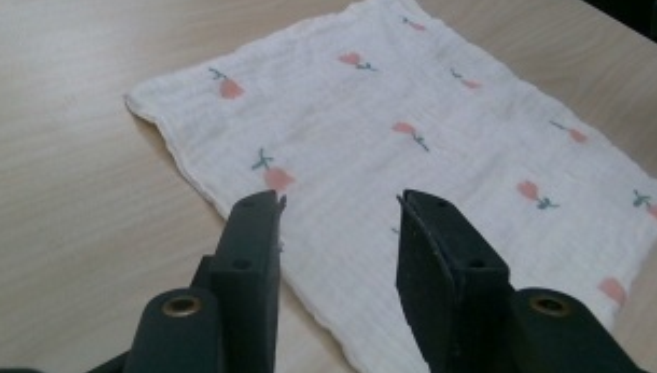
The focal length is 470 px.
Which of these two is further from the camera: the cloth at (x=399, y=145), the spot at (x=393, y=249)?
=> The farther one is the cloth at (x=399, y=145).
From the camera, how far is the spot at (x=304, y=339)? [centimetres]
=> Maybe 19.4 centimetres.
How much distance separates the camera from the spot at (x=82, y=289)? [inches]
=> I'd say 7.1 inches.
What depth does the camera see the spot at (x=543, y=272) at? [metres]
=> About 0.253 metres from the camera.
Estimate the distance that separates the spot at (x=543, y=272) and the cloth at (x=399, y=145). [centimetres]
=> 10.8 centimetres or so.
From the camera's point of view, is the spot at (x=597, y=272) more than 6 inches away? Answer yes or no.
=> yes
